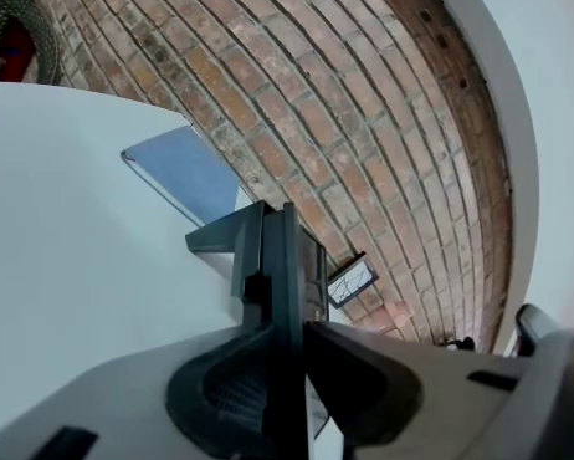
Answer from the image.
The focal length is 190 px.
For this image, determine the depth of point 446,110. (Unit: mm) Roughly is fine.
Maybe 326 mm.

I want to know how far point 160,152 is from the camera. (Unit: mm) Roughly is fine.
Point 160,152 sits about 193 mm away.

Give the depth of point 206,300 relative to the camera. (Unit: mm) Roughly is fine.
I'd say 152 mm.

